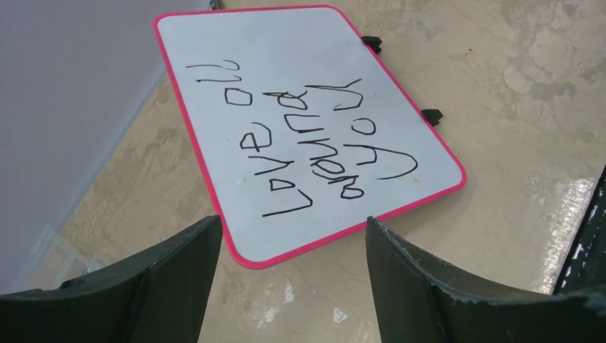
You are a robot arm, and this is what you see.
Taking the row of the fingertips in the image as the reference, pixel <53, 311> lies below it.
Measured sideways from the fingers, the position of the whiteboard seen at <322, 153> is 2.4 cm right.
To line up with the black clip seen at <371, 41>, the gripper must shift right.
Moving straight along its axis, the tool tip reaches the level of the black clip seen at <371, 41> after 36.1 cm.
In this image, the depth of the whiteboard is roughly 32.5 cm.
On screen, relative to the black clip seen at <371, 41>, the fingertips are lower.
